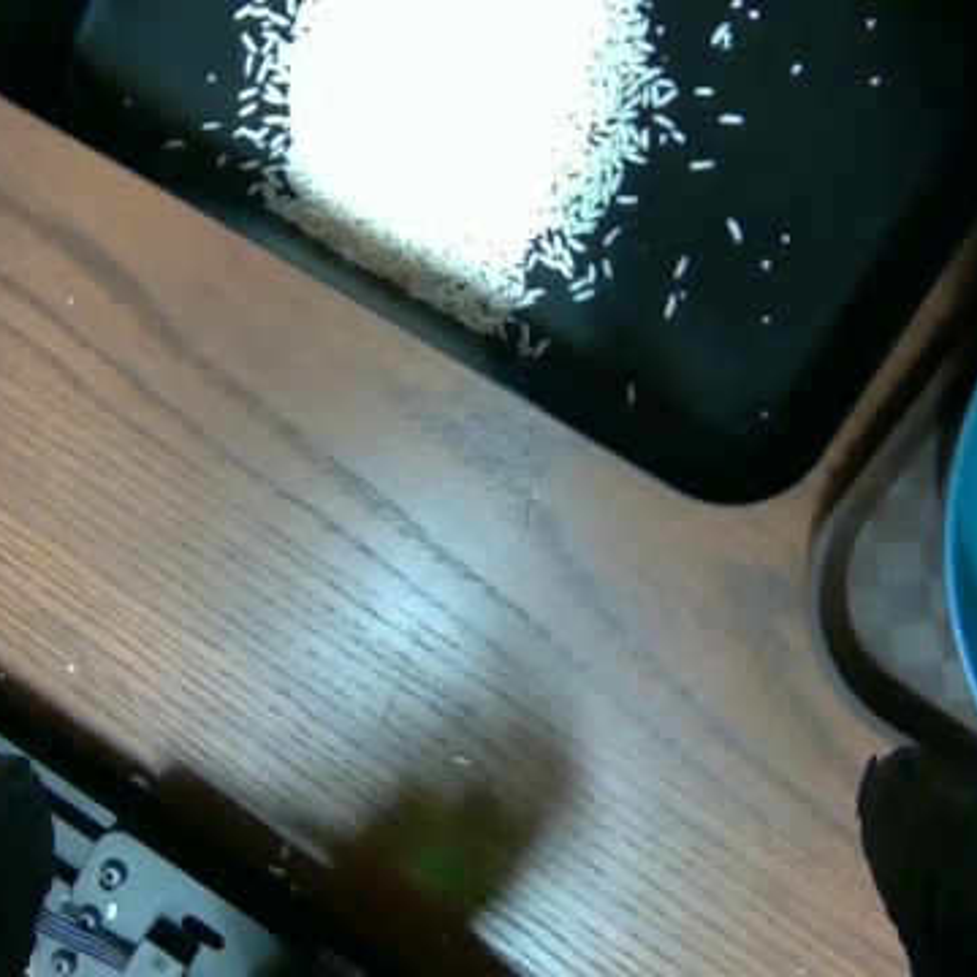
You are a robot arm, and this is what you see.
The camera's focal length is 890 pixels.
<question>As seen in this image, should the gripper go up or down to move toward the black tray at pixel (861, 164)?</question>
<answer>up</answer>
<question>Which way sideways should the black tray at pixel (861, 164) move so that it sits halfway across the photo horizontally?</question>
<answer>left</answer>
